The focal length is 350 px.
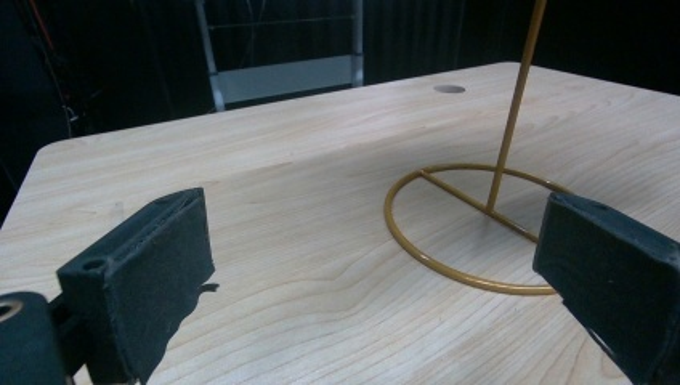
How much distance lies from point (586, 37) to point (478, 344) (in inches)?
61.25

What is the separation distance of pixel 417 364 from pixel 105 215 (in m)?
0.263

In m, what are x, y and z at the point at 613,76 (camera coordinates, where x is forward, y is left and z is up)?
(1.254, -0.992, 0.424)

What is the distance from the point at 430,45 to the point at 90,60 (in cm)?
211.3

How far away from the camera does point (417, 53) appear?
2.551 m

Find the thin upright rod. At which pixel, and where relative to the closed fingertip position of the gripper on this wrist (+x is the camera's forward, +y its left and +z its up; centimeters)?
(514,103), offset (10.6, -10.1, 6.4)

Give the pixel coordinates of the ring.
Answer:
(473, 233)

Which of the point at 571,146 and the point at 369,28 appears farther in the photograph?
the point at 369,28

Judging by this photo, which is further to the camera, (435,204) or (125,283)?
(435,204)

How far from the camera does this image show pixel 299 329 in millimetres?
186

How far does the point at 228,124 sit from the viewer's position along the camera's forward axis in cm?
45.0

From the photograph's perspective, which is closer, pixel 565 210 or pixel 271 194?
pixel 565 210

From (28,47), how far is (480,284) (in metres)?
1.357

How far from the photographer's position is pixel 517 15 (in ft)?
4.556

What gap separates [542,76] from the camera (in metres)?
0.617

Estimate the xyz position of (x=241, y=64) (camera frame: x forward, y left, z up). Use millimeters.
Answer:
(1735, 494, 640)

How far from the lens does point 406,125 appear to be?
1.405 feet

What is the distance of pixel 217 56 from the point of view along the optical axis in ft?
5.266

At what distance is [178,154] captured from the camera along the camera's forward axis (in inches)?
14.78
